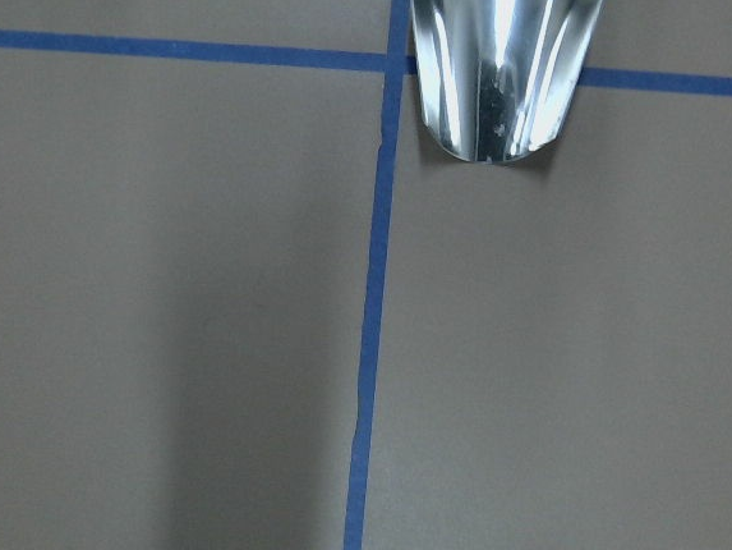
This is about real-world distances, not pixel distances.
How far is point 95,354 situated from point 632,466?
0.982 feet

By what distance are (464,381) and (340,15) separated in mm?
208

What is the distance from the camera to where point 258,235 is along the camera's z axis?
324mm

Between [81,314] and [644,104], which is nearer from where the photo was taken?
[644,104]

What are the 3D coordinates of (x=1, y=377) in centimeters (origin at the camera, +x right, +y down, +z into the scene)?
(-20.5, 5.8, 33.5)

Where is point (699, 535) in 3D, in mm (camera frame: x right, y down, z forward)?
(178, 139, 312)

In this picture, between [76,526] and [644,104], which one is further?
[76,526]

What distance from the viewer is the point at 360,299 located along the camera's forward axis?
1.053 ft

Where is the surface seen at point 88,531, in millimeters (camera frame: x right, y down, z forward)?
(-155, 144, 333)

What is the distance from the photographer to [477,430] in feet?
1.04

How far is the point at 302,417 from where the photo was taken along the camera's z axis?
32.4 cm

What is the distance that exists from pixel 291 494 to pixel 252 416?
4.8 cm

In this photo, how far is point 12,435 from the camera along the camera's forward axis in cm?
33.5

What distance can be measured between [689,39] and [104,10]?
0.32 meters

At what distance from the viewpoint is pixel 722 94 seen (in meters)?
0.31

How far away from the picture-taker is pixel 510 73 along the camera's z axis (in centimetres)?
28.7

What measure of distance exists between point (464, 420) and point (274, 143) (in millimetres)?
182

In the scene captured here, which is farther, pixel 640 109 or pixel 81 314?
pixel 81 314

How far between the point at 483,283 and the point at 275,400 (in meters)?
0.13

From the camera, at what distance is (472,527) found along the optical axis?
32.0cm

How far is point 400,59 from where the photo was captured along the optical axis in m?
0.32
